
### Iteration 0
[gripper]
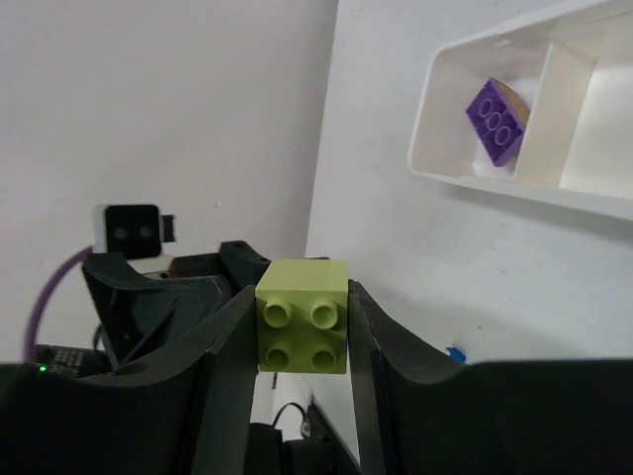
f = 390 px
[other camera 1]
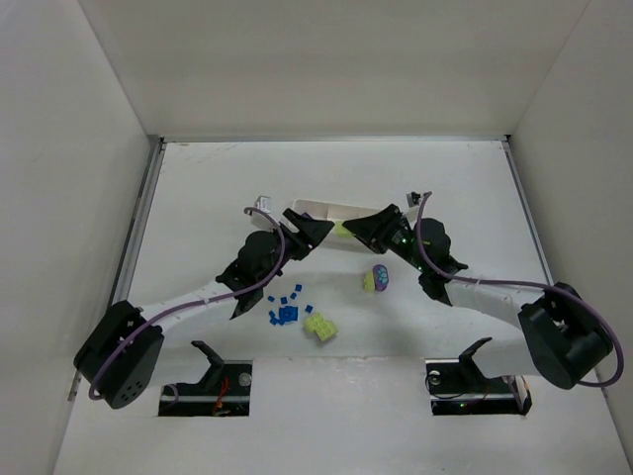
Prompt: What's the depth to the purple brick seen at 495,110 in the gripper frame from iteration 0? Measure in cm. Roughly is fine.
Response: 28cm


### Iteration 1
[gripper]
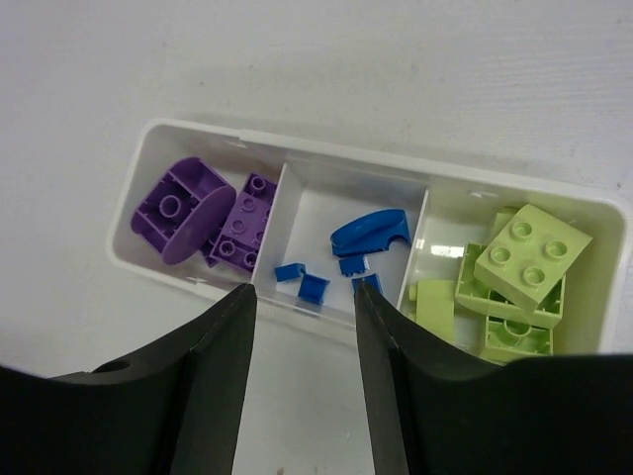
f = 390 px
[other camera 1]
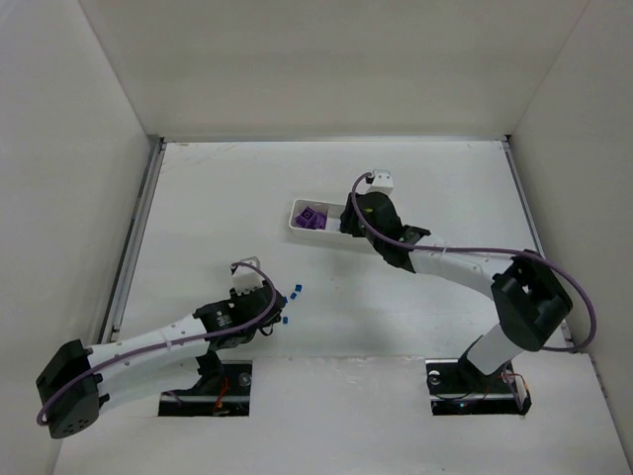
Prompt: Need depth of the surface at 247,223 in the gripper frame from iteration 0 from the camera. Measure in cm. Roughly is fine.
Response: 77cm

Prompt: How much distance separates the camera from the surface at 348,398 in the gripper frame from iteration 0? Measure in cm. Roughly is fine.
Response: 51cm

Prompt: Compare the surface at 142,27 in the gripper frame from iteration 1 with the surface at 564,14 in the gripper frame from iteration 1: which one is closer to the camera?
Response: the surface at 564,14 in the gripper frame from iteration 1

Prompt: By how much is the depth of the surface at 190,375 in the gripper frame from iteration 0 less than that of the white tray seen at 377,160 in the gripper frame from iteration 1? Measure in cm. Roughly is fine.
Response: 13cm

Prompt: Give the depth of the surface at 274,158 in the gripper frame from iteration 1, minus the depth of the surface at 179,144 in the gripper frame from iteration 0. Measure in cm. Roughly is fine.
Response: -47cm

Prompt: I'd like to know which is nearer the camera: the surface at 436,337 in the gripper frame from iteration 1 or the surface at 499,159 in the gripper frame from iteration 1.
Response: the surface at 436,337 in the gripper frame from iteration 1

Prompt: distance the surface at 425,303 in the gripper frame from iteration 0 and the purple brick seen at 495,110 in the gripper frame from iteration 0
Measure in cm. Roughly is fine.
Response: 18cm

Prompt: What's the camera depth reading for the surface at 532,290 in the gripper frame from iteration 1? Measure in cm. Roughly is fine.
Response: 17cm

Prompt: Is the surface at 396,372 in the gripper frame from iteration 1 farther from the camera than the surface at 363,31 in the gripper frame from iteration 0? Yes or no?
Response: no

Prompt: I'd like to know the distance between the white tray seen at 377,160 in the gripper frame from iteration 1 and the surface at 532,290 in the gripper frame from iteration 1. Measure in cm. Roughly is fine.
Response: 9cm

